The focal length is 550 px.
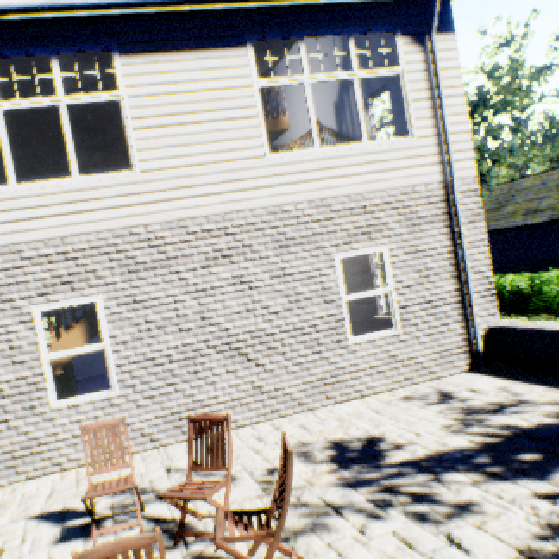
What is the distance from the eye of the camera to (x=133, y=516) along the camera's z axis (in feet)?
19.8

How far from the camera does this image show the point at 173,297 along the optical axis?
8701mm

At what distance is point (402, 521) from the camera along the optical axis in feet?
16.9

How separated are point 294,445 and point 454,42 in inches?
310

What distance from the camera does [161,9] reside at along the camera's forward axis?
8652 mm

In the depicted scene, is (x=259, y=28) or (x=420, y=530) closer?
(x=420, y=530)

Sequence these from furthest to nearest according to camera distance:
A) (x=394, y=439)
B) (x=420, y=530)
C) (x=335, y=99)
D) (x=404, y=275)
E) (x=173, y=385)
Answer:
(x=335, y=99), (x=404, y=275), (x=173, y=385), (x=394, y=439), (x=420, y=530)

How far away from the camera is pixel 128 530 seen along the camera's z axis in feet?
18.7

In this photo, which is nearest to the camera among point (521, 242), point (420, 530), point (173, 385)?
point (420, 530)

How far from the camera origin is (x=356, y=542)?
4.88 meters

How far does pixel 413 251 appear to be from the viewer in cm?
1024

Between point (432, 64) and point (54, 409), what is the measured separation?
8.79 metres

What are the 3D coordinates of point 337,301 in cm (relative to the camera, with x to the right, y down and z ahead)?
(96, 38, 969)

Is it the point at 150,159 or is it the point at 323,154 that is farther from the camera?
the point at 323,154

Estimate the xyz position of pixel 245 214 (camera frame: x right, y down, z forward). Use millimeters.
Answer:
(-586, -1061, 9173)

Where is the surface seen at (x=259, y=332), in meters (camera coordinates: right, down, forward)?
(-0.36, 0.88, 9.18)

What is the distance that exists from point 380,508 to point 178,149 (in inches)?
239

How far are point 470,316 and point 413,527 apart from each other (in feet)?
20.2

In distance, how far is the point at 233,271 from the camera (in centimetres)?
907

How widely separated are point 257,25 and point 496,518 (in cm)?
802

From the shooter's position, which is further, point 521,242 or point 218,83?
point 521,242

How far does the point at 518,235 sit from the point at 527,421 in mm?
20531

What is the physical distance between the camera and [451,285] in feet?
34.4
